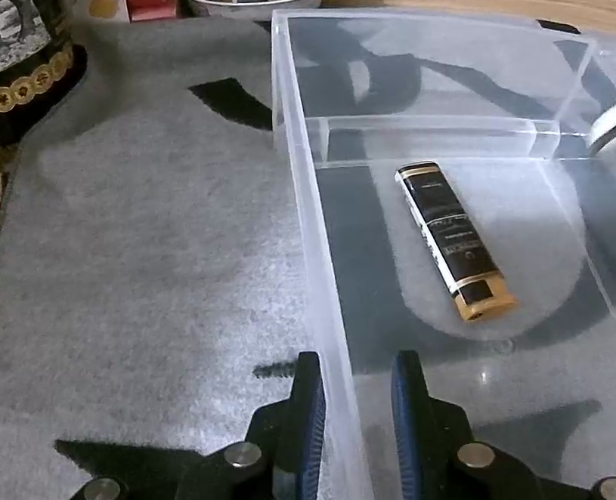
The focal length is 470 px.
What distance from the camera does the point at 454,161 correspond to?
21.2 cm

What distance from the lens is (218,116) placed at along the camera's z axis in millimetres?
214

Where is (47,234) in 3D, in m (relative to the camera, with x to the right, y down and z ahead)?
(-0.111, -0.007, 0.176)

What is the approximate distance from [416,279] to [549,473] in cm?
9.0

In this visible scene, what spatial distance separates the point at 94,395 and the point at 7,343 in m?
0.045

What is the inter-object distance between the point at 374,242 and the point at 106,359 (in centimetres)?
11.1

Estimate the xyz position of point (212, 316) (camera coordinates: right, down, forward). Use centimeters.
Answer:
(-3.4, 2.3, 16.1)

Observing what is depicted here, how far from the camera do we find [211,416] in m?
0.140

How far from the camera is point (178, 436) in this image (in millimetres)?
135

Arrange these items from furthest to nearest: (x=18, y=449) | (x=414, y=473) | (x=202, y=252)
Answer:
(x=202, y=252) → (x=18, y=449) → (x=414, y=473)

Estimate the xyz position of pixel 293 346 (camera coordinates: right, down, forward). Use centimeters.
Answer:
(-0.5, 3.3, 15.6)

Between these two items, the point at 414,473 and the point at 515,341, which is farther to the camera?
the point at 515,341

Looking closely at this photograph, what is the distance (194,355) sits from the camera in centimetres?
15.2

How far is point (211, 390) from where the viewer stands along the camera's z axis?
14.5cm

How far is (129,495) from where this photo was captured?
0.068 meters

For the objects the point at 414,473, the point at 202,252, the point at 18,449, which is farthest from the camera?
the point at 202,252

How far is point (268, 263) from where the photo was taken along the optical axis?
0.174m

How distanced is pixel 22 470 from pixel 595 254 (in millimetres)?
248

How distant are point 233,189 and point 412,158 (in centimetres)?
8.3

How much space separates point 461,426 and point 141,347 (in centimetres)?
11.1

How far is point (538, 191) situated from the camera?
0.665 ft

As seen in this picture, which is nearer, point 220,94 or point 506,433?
point 506,433

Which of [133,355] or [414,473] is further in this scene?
[133,355]
